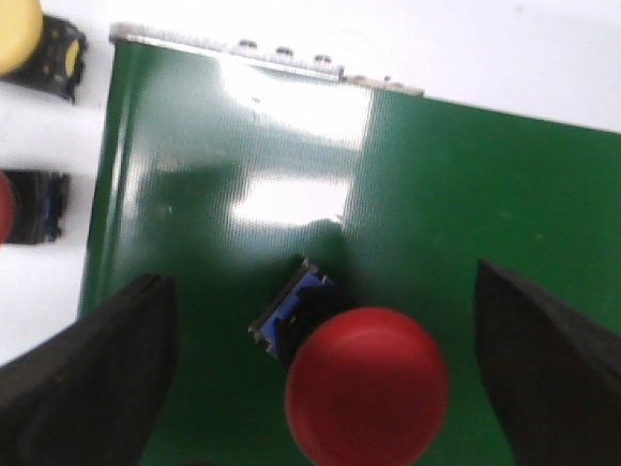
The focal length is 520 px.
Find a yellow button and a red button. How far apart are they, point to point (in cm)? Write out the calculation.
Yellow button: pixel (11, 8), depth ≈ 16.3 cm
Red button: pixel (365, 401), depth ≈ 10.9 cm
Offset across the image ≈ 14.4 cm
Depth offset = 16.3 - 10.9 = 5.4 cm
Straight-line distance = √(offset across the image² + depth offset²) = √(14.4² + 5.4²) = 15.4 cm
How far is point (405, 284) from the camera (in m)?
0.197
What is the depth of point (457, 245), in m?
0.200
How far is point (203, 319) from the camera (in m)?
0.181
